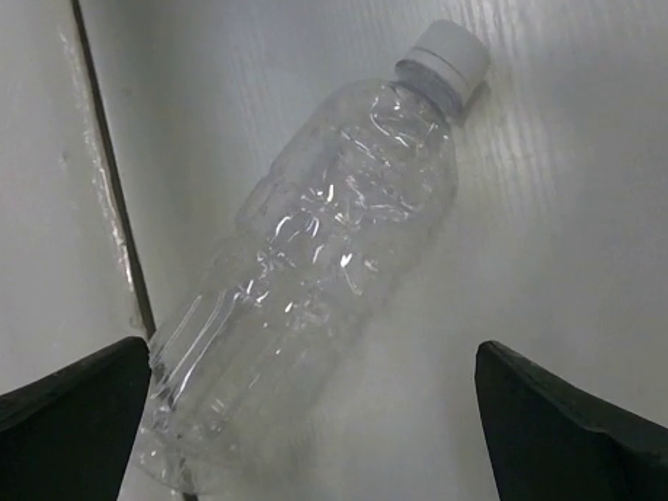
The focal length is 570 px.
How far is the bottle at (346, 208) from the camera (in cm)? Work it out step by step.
Real size ≈ 25.8 cm
Opposite edges: (152, 475), (472, 36)
Size in the image = √((472 − 152)² + (475 − 36)²) = 543 px
Depth = focal length × real size / size in the image = 570 × 25.8 / 543 = 27.1 cm
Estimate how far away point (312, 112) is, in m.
0.262
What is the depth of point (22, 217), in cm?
31.0
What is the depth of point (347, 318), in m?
0.264
